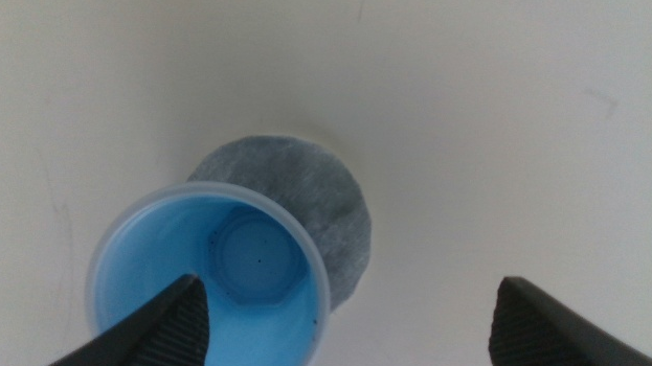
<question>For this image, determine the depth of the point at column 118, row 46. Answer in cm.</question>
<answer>roughly 20.3 centimeters</answer>
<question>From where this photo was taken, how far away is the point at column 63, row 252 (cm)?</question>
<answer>roughly 21.2 centimeters</answer>
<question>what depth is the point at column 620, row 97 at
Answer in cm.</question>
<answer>roughly 19.5 centimeters</answer>
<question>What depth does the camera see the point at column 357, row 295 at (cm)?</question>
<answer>roughly 20.5 centimeters</answer>
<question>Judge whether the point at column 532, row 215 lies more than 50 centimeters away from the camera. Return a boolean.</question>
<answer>false</answer>
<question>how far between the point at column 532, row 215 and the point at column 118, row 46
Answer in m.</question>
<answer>roughly 0.190 meters</answer>
